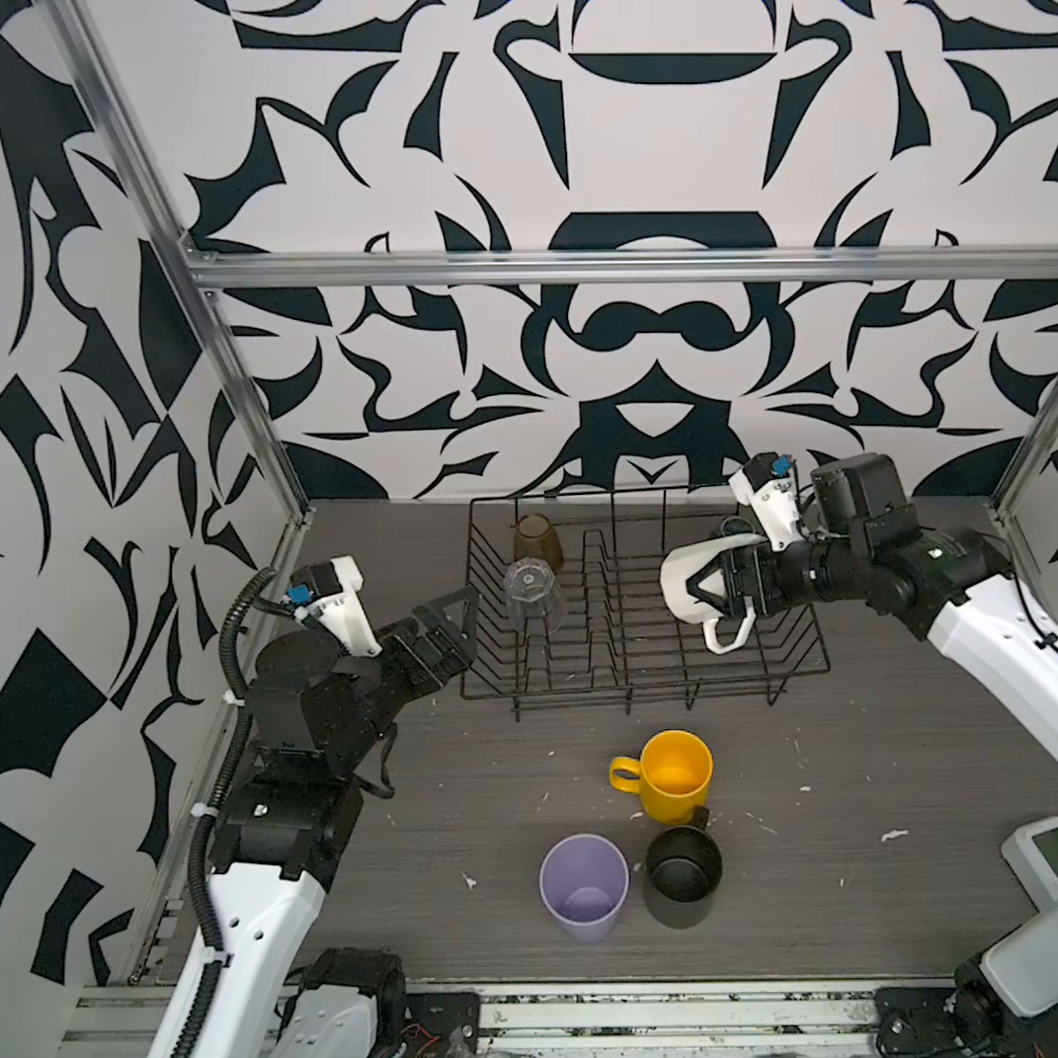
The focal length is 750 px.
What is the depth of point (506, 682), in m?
0.993
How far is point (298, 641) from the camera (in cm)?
54.8
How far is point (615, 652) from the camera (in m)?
1.010
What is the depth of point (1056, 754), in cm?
49.7
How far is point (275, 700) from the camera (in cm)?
50.6
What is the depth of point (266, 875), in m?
0.487
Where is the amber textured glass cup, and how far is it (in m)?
(535, 538), 1.058 m
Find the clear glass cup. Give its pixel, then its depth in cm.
(531, 584), 98.4 cm
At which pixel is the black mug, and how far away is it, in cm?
(684, 866), 85.4 cm
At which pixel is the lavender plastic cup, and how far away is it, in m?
(585, 877), 0.735 m
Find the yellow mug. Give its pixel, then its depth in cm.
(672, 773), 91.8 cm
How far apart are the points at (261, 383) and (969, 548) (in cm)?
100.3
